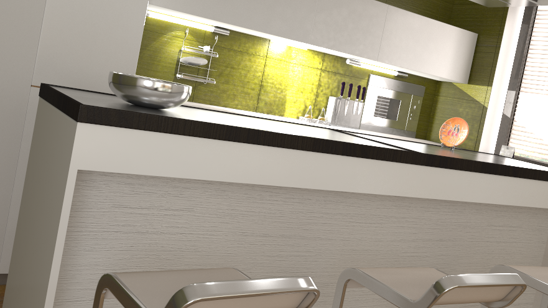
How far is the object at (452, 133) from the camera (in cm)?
320.4
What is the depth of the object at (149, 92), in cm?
208.1
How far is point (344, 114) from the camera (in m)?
4.294
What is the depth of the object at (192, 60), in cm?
367.6
